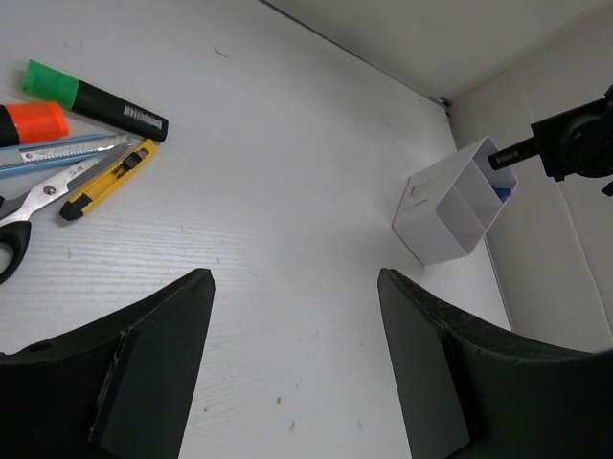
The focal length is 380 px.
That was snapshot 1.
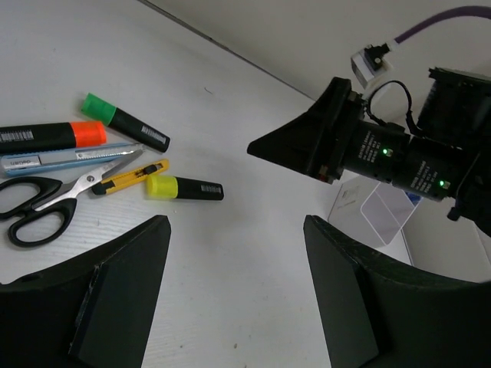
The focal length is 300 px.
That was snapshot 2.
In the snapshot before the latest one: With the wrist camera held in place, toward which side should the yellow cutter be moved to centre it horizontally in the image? Right.
